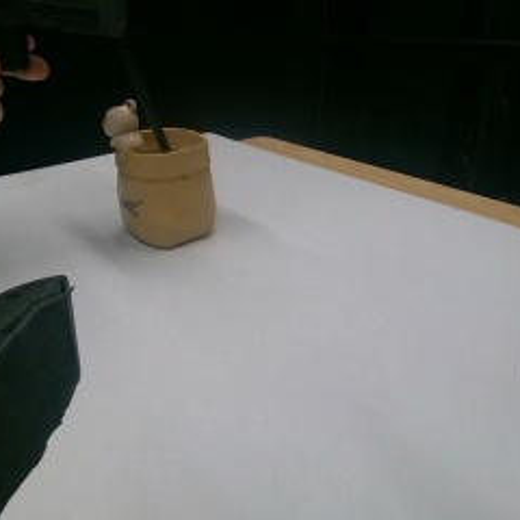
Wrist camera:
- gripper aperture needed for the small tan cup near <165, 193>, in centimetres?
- 7.3 centimetres.
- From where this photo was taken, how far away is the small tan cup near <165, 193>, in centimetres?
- 34.9 centimetres.
